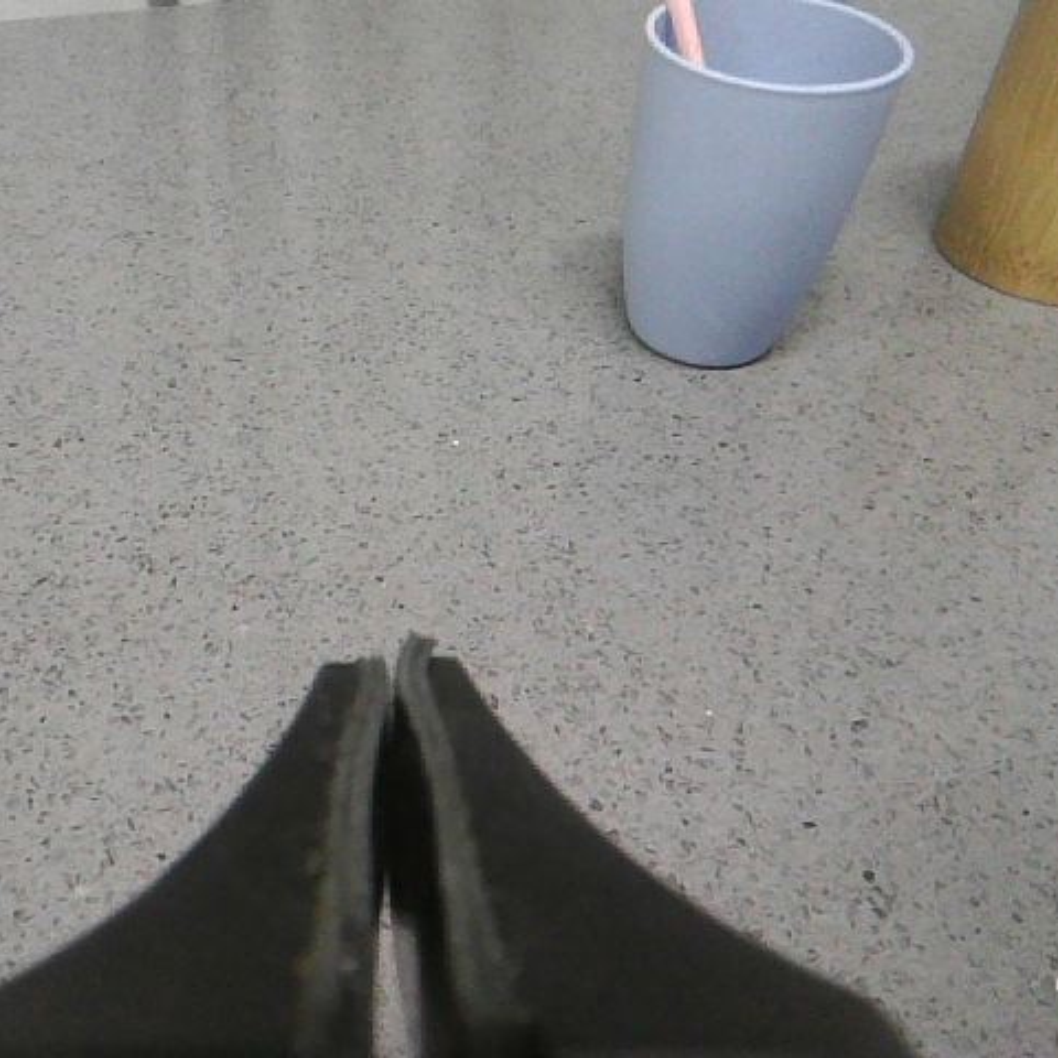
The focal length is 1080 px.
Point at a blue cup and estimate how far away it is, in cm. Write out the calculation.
Location: (754, 142)
Endpoints: (631, 165), (854, 195)
Size in the image = sqrt((854 - 631)^2 + (195 - 165)^2) = 225 px
Physical size ≈ 6.7 cm
Depth = focal length * physical size / size in the image = 1080 * 6.7 / 225 = 32.2 cm
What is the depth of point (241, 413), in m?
0.36
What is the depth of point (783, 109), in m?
0.30
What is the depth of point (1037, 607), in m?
0.30
